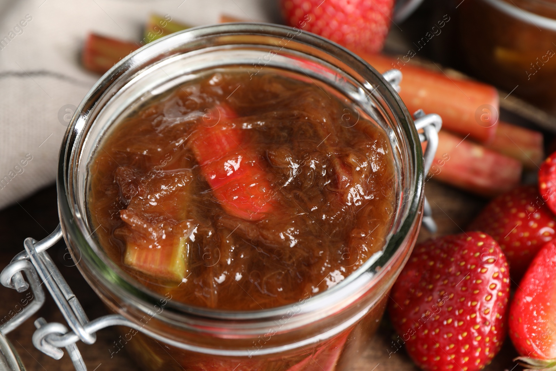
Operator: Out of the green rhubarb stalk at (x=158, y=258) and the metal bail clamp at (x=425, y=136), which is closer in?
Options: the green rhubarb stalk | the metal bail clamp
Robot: the green rhubarb stalk
